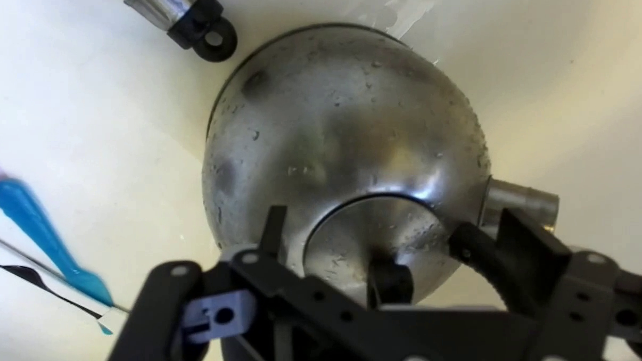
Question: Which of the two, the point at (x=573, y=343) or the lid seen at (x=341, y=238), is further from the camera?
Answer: The more distant is the lid seen at (x=341, y=238).

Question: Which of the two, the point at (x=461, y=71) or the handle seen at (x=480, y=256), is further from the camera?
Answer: The more distant is the point at (x=461, y=71).

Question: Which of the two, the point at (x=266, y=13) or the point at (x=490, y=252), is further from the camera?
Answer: The more distant is the point at (x=266, y=13).

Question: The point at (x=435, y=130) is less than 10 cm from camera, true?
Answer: No.

